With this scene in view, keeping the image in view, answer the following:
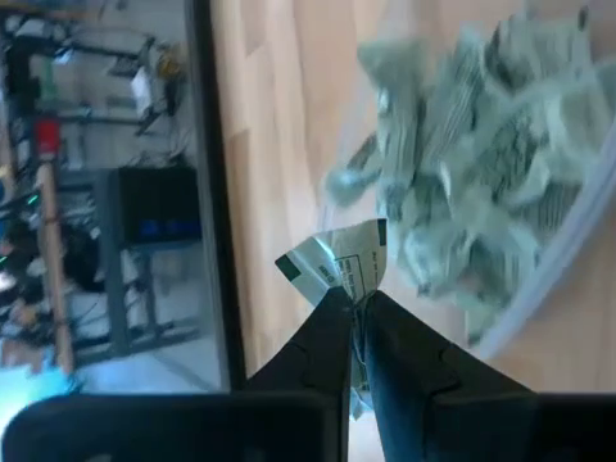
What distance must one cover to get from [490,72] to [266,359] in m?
0.282

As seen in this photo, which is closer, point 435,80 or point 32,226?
point 435,80

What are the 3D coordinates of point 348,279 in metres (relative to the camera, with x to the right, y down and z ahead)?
(0.010, 0.012, 0.101)

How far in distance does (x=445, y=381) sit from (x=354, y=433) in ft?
0.737

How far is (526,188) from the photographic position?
125 mm

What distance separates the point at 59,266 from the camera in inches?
96.68

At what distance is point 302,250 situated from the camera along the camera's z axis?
108mm

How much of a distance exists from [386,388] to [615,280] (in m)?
0.107

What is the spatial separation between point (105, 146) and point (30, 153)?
0.527 metres

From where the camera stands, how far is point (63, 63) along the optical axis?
3115 millimetres

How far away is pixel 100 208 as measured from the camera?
2.444 meters

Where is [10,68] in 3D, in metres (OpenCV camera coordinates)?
(-2.041, -1.117, 2.895)

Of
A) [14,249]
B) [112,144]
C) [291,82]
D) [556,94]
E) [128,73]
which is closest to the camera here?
[556,94]

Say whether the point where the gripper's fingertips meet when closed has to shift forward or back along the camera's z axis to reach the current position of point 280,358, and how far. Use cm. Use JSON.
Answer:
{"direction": "back", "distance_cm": 4.1}

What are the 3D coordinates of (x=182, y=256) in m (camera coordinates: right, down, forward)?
(-0.866, 0.174, 2.908)

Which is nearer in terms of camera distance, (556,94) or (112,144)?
(556,94)

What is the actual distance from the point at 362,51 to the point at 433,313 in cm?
11.7

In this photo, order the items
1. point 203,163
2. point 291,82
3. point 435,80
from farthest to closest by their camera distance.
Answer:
point 203,163 > point 291,82 > point 435,80

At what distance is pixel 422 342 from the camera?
0.074m

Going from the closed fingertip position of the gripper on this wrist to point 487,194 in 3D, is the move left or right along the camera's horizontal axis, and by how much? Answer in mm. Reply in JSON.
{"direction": "right", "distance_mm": 44}

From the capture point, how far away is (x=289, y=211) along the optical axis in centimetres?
30.1

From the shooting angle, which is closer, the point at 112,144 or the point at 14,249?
the point at 14,249

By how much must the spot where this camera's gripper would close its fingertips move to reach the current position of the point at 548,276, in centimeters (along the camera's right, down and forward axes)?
(5.5, -0.7, 0.6)

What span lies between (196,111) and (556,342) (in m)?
0.335

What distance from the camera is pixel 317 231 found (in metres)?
0.274

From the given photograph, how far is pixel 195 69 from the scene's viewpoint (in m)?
0.378

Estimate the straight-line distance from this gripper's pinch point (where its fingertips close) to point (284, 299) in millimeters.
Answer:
211
